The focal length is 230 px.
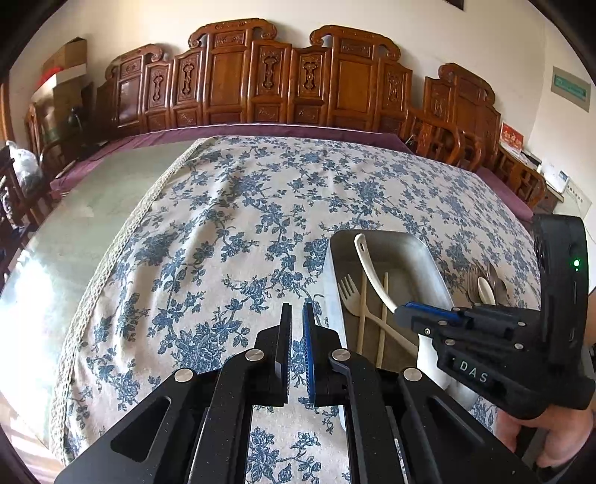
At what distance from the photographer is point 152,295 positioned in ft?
0.75

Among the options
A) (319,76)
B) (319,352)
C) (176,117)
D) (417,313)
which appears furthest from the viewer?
(176,117)

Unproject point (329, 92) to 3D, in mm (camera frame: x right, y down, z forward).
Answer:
(173, -879, 1016)

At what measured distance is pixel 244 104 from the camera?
1.05 m

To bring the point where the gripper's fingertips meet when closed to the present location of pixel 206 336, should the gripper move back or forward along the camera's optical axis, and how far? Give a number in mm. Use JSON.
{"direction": "forward", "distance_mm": 75}

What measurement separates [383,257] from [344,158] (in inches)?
13.76

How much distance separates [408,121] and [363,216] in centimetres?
109.3

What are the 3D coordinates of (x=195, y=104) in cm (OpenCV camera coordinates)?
(-59.4, -86.5, 102.7)

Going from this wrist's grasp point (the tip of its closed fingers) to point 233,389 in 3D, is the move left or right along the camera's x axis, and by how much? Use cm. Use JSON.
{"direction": "left", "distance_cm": 2.0}

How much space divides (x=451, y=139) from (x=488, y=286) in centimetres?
79.3

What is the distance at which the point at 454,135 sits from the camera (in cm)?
66.0

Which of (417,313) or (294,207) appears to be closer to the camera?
(417,313)

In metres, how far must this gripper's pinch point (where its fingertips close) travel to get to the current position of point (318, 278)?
0.14

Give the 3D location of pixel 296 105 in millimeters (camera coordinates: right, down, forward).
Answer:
(-7, -804, 1064)

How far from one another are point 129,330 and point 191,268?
4.30 inches

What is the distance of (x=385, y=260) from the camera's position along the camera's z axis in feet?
0.91

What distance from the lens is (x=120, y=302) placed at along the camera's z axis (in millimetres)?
212

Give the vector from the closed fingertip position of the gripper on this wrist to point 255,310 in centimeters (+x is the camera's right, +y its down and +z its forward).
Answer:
(-4.4, 2.5, 10.2)

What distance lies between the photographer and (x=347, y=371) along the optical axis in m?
0.07

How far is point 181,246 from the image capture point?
284 millimetres

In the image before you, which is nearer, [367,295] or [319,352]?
[319,352]

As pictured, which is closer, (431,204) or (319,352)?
(319,352)

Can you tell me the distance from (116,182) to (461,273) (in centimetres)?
74.2

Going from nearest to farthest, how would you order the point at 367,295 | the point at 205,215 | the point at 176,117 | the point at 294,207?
the point at 367,295 → the point at 205,215 → the point at 294,207 → the point at 176,117

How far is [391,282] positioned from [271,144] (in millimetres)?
472

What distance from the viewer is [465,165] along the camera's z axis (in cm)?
76.1

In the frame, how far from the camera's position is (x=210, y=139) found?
56.4cm
